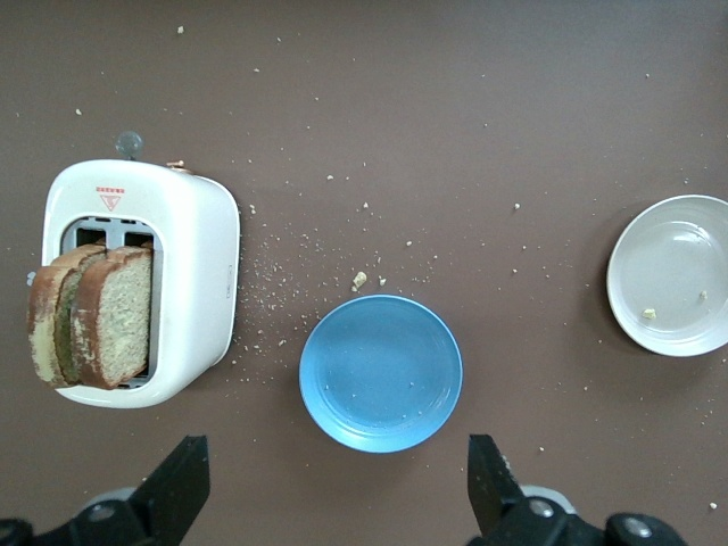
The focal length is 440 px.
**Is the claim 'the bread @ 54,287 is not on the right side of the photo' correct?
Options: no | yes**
yes

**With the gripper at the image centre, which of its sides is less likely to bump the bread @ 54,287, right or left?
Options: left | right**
right

